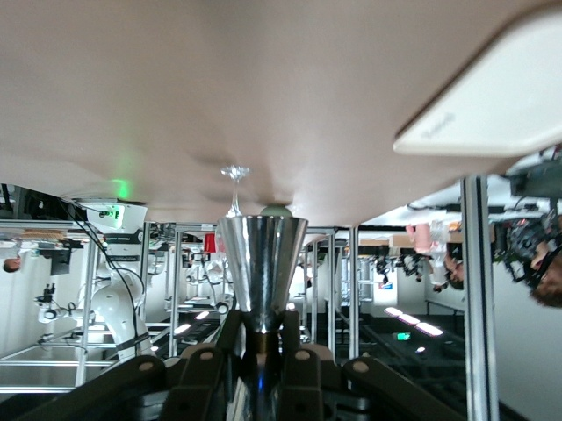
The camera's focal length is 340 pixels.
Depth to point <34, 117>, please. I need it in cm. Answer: 46 cm.
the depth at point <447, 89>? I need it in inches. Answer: 14 in.
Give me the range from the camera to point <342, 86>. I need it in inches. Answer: 14 in.
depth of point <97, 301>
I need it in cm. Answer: 110 cm.
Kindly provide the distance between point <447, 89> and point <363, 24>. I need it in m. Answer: 0.15 m.
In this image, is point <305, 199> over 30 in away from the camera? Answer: Yes.
